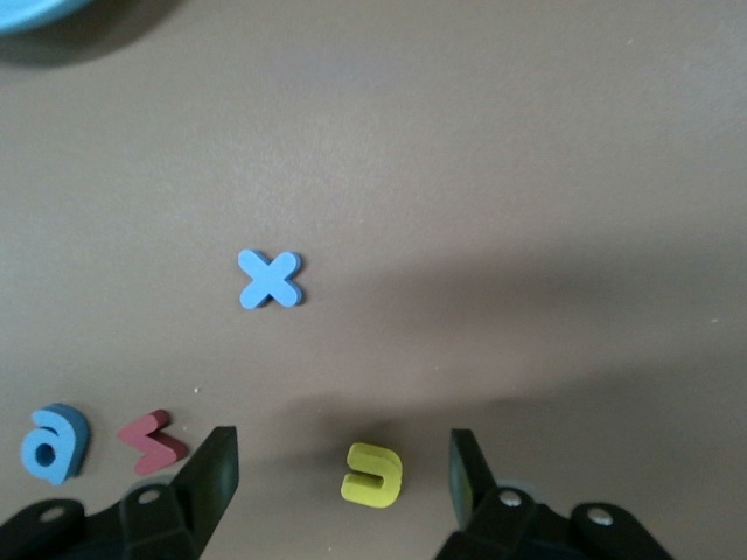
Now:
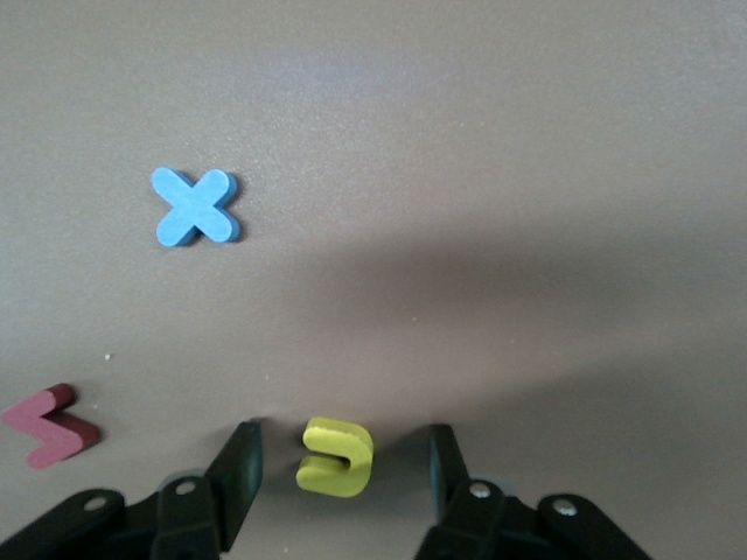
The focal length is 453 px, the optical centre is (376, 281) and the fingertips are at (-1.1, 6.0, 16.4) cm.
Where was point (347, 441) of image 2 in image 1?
[381, 463]
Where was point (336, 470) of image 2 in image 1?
[372, 486]
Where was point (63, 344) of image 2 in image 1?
[162, 379]
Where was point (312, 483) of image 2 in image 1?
[353, 495]
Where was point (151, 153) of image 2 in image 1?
[237, 239]
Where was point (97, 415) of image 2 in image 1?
[186, 435]
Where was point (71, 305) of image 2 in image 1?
[170, 351]
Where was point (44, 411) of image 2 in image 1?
[148, 430]
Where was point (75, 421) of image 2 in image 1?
[169, 439]
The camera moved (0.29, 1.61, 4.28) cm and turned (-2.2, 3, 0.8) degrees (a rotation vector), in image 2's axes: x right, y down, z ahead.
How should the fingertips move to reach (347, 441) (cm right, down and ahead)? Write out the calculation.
Match in image 1: (381, 463)
Lens distortion: small
Without the rotation = (381, 463) rotated by (2.2, -3, -0.8) degrees = (360, 443)
Parallax in x = 360 − 347 = 13 px
Pixels from centre = 360 − 376 = -16 px
Depth = (focal length × move right − pixels from centre × move ahead) / parallax = (453 × 0.29 − (-16) × 4.28) / 13 = (131.37 − (-68.48)) / 13 = 199.85 / 13 = 15.4 cm
Right of the camera = (x − centre x) × depth / focal length = (347 − 376) × 15.4 / 453 = -1.0 cm
Down from the camera = (y − centre y) × depth / focal length = (441 − 281) × 15.4 / 453 = 5.4 cm
From the fingertips = (right, down, depth) − fingertips = (-1.0, 5.4, 15.4) − (-1.1, 6.0, 16.4) = (0.1, -0.6, -1.0) cm
Is that point where the fingertips would close? yes
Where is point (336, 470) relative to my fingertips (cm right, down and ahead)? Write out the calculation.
Match in image 1: (372, 486)
Lens distortion: small
Without the rotation = (372, 486) rotated by (2.2, -3, -0.8) degrees = (351, 466)
Parallax in x = 351 − 336 = 15 px
Pixels from centre = 351 − 376 = -25 px
Depth = (focal length × move right − pixels from centre × move ahead) / parallax = (453 × 0.29 − (-25) × 4.28) / 15 = (131.37 − (-107)) / 15 = 238.37 / 15 = 15.9 cm
Right of the camera = (x − centre x) × depth / focal length = (336 − 376) × 15.9 / 453 = -1.4 cm
Down from the camera = (y − centre y) × depth / focal length = (470 − 281) × 15.9 / 453 = 6.6 cm
From the fingertips = (right, down, depth) − fingertips = (-1.4, 6.6, 15.9) − (-1.1, 6.0, 16.4) = (-0.3, 0.6, -0.5) cm
Is that point where the fingertips would close? yes
